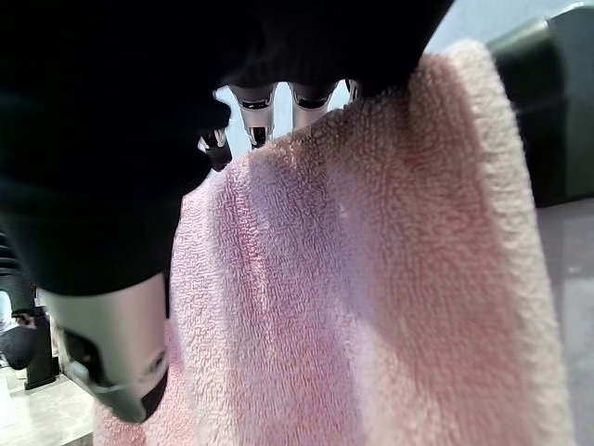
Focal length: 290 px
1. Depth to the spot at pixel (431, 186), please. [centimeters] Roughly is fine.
12 centimeters
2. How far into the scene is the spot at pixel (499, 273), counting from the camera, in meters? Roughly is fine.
0.11 meters
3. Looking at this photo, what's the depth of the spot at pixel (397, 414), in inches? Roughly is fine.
5 inches
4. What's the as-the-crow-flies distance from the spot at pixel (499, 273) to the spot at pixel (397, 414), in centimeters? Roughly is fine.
8 centimeters
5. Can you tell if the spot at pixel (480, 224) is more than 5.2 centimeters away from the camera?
yes
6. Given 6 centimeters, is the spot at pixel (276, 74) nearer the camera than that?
no
